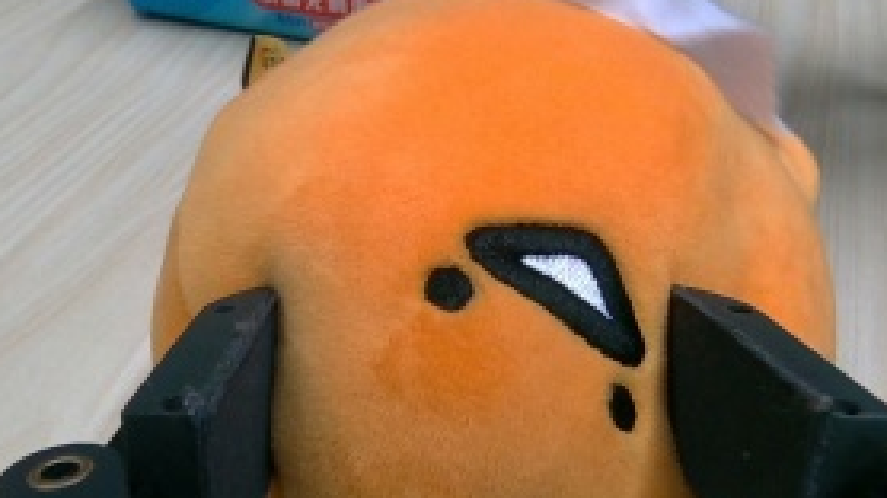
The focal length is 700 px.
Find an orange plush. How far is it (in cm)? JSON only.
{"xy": [489, 170], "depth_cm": 8.7}
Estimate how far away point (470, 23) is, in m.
0.094
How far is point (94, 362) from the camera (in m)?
0.189
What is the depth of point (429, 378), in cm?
8.1
